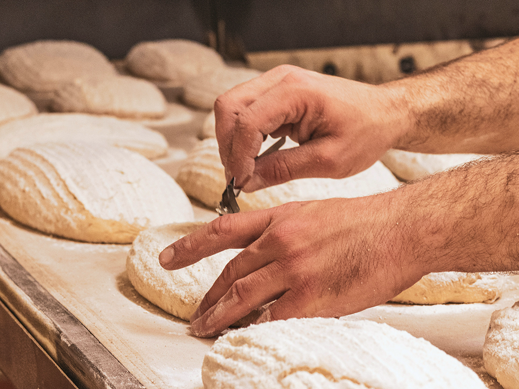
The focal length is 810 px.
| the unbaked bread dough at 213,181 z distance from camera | 748 mm. |
